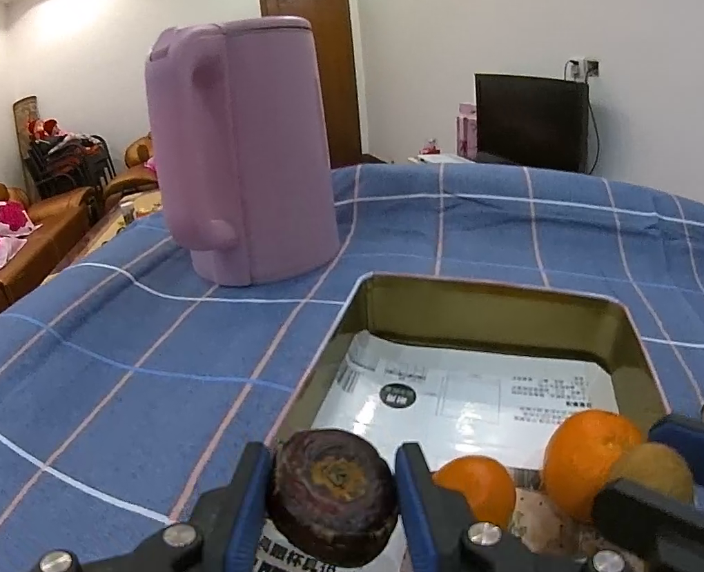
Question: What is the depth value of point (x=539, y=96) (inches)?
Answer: Maybe 60.6 in.

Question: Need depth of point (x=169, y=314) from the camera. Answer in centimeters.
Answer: 29.9 cm or so.

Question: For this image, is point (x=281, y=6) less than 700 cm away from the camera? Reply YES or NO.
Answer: YES.

